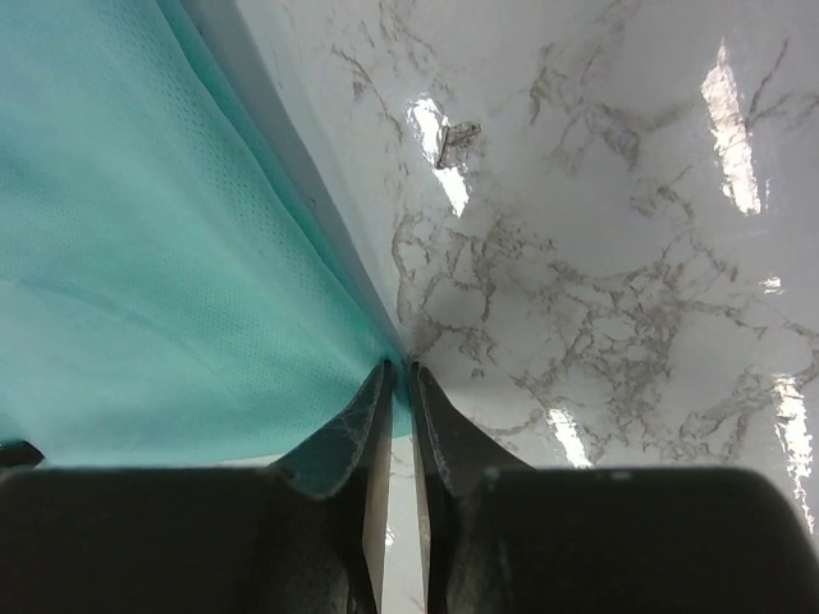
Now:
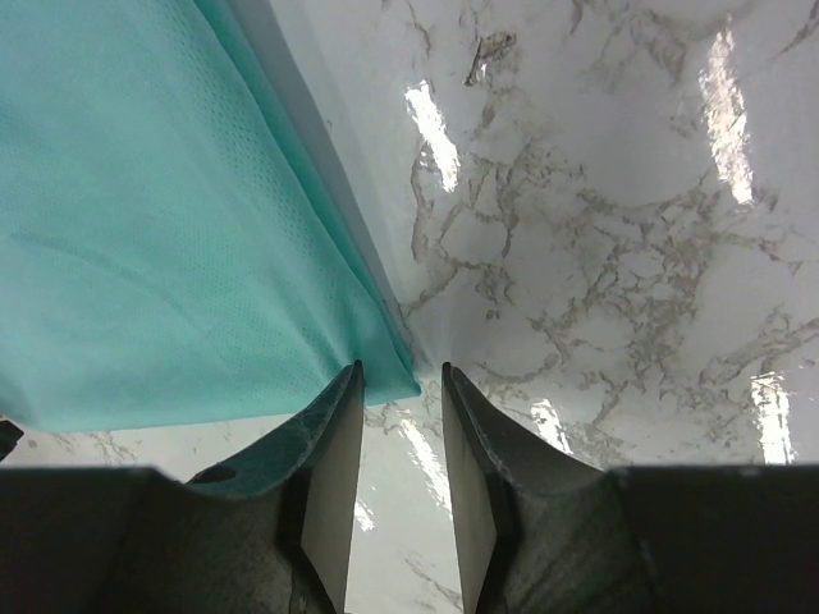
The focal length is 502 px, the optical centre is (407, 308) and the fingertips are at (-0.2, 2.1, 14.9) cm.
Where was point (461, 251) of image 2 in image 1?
[443, 315]
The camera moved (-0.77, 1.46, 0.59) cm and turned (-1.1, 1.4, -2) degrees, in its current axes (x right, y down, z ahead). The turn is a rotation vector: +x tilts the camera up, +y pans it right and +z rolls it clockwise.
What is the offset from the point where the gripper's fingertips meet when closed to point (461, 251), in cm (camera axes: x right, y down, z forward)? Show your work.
Match in image 1: (443, 315)
Lens distortion: small
With the camera's turn undone = (443, 315) rotated by (1.1, -1.4, 2) degrees = (431, 306)
Parallax in y = 306 - 251 = 55 px
Pixels from centre = 306 - 308 = -2 px
Depth = (focal length * move down - pixels from centre * move ahead) / parallax = (502 * 1.46 - (-2) * 0.59) / 55 = (732.92 - (-1.18)) / 55 = 734.1 / 55 = 13.3 cm
Right of the camera = (x - centre x) * depth / focal length = (461 - 407) * 13.3 / 502 = 1.4 cm
Down from the camera = (y - centre y) * depth / focal length = (251 - 308) * 13.3 / 502 = -1.5 cm
Offset = (right, down, depth) - fingertips = (1.4, -1.5, 13.3) - (-0.2, 2.1, 14.9) = (1.6, -3.6, -1.6) cm
Is that point where the fingertips would close? no
